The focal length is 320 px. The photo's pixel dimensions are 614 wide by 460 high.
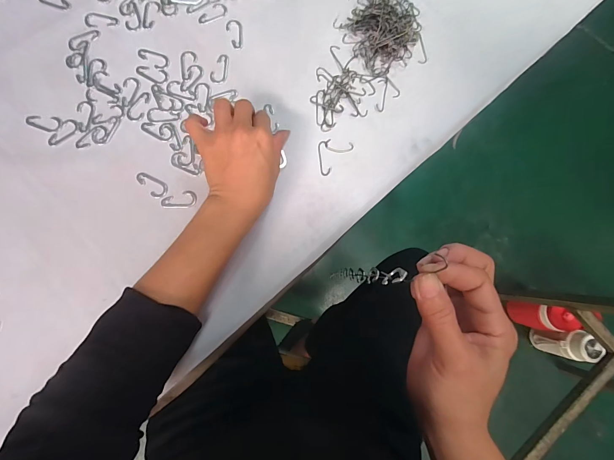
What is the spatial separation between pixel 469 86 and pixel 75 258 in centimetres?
49.5

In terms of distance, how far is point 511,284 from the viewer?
4.284 ft

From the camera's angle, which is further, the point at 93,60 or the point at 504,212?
the point at 504,212

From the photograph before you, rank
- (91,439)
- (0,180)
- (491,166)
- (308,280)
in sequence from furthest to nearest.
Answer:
(491,166) > (308,280) > (0,180) > (91,439)

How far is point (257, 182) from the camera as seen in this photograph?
0.30 metres

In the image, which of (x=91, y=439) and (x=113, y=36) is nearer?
(x=91, y=439)

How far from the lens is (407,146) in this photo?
0.38 m

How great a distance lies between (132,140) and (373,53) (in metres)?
0.30

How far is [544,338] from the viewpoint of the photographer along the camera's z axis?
108.6 cm

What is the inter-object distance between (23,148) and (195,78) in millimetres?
197

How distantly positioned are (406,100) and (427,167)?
85.5 cm

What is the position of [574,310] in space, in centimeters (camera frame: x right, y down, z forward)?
(72.4, 21.9, 86.3)

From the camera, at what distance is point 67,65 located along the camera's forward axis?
0.36 metres

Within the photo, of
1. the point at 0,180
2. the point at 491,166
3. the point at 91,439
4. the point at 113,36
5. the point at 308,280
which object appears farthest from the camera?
the point at 491,166

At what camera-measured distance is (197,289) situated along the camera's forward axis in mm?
268

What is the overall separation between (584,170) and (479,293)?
1.46m

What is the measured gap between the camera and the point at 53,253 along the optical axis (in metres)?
0.33

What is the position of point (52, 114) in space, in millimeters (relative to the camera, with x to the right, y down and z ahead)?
(-280, -128, 351)

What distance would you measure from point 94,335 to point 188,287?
7.6 cm

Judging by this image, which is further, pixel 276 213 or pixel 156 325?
pixel 276 213

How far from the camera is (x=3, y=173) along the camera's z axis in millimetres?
332

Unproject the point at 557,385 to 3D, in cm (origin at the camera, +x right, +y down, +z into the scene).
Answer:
(86.1, 53.5, 109.5)

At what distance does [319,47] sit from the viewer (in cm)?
38.6
